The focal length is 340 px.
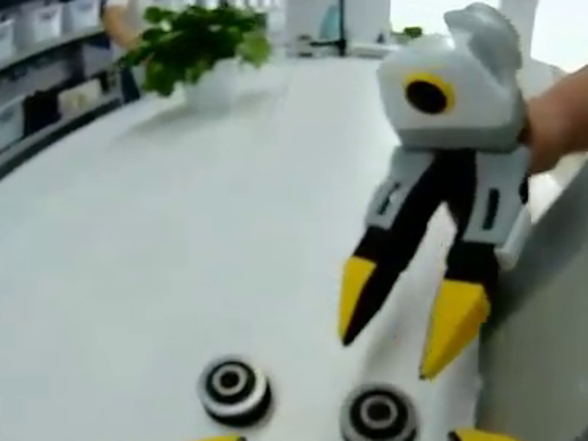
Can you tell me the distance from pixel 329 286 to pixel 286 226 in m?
0.094

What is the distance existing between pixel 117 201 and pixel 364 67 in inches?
49.38

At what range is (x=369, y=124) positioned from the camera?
60.9cm

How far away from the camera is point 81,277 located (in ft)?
0.986

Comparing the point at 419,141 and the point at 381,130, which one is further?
the point at 381,130

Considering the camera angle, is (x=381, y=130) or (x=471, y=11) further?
(x=381, y=130)

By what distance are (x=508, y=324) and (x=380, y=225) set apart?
153 mm

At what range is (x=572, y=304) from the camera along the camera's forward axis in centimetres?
17.0

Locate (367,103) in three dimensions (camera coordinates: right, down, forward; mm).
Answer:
(164, -282, 755)

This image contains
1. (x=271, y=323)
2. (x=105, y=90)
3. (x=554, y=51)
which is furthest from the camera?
(x=554, y=51)

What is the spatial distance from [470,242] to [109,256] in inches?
13.21

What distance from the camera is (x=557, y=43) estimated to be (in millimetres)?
3239

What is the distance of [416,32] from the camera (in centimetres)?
346.0

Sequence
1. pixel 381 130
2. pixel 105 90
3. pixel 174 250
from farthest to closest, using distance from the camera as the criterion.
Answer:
1. pixel 105 90
2. pixel 381 130
3. pixel 174 250

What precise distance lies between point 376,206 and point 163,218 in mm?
267

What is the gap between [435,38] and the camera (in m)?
0.148

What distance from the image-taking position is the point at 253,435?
16.3 cm

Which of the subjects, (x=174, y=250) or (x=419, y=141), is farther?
(x=174, y=250)

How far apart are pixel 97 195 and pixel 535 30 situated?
212.80 inches

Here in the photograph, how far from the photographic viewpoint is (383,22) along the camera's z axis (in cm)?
408.9

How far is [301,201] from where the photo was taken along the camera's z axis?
1.231ft

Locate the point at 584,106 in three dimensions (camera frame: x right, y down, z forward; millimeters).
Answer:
(224, -108, 187)

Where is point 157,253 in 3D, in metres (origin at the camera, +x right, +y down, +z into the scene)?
(-0.138, 0.028, 0.318)
